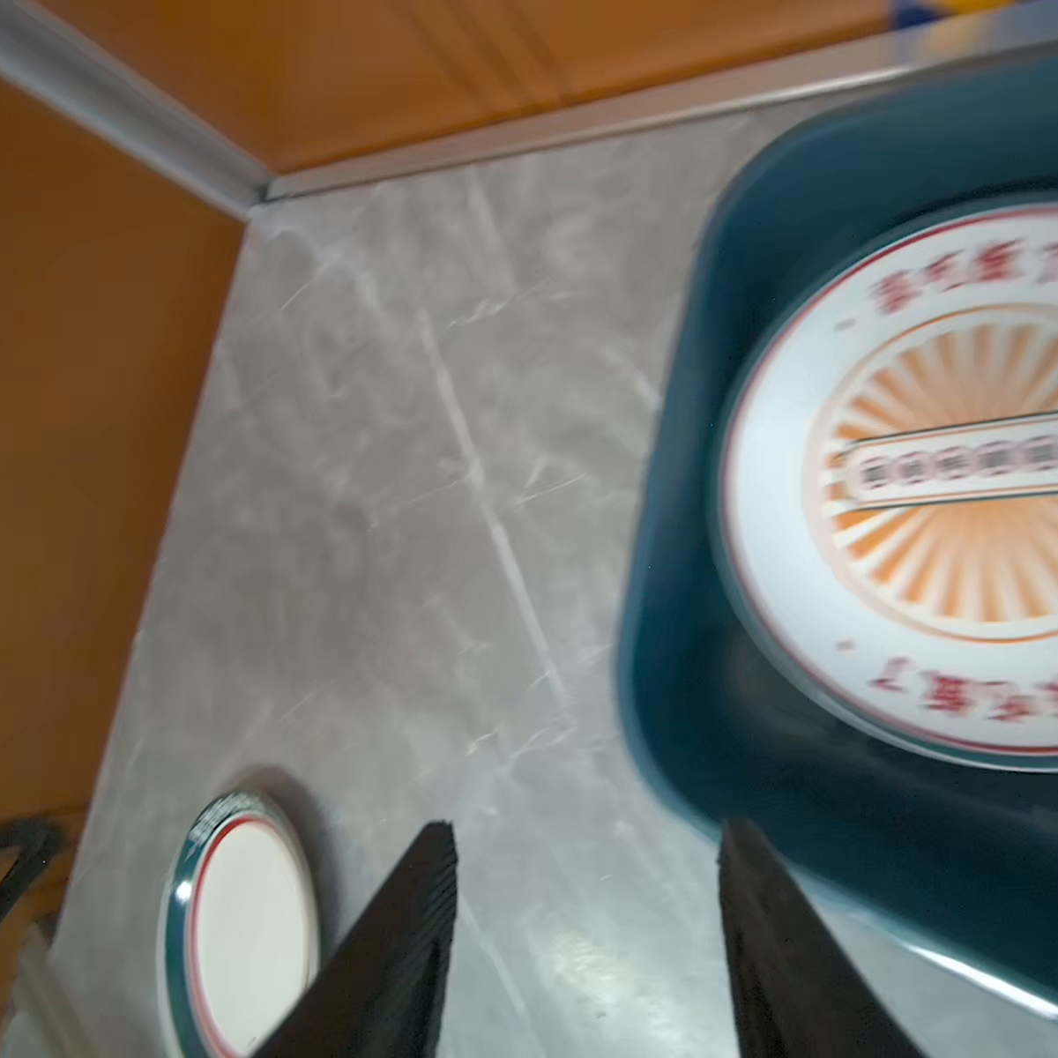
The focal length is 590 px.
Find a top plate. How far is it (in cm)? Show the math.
Position in the image: (1049, 475)
Opposite edges: (1049, 203), (1049, 767)
Span in the image = 767 - 203 = 564 px
Real span ≈ 17.4 cm
Distance = focal length × real span / span in the image = 590 × 17.4 / 564 = 18.2 cm
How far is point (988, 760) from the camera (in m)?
0.18
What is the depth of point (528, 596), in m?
0.34
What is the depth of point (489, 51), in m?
0.39
